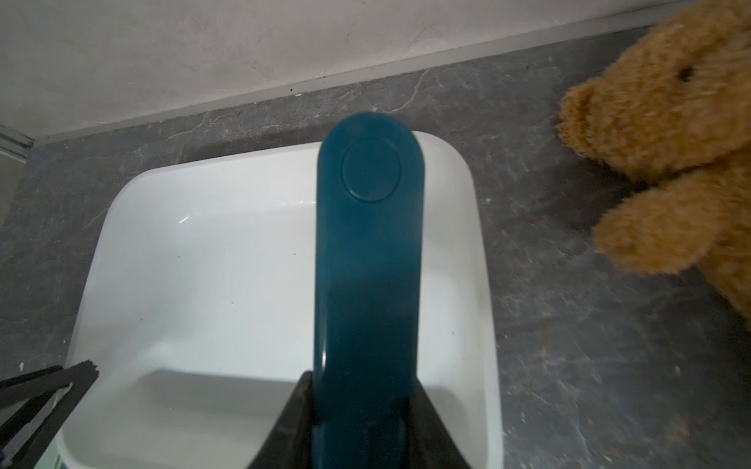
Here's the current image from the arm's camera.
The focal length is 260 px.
Someone sharing the camera's viewpoint is told to glance toward the brown teddy bear. With 12 o'clock straight ahead, should they glance nearer 3 o'clock or 9 o'clock? -> 3 o'clock
If this image were projected onto a see-through screen, is the brown teddy bear on the left or right for viewers on the projector's side? -> right
